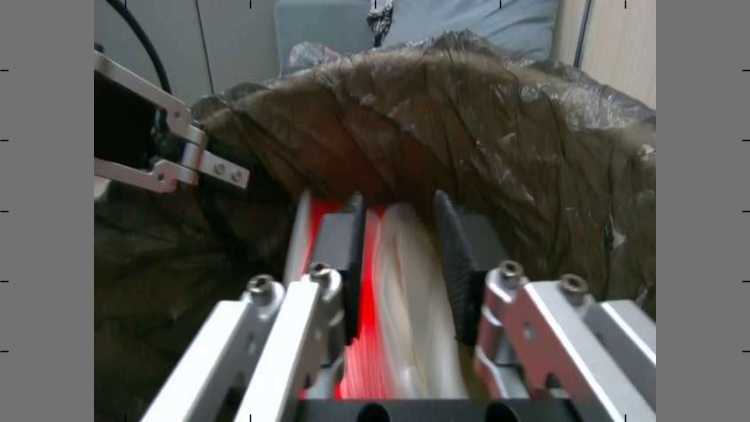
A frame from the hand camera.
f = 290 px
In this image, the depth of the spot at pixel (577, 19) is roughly 2.6 feet.
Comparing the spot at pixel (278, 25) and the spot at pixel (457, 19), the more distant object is the spot at pixel (278, 25).
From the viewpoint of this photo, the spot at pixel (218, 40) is 4.9 feet away.
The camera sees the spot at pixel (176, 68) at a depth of 4.7 feet.
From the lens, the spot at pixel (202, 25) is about 4.7 feet away.
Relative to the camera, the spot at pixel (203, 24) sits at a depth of 4.7 feet.
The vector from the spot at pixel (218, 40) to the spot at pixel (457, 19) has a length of 4.1 feet.
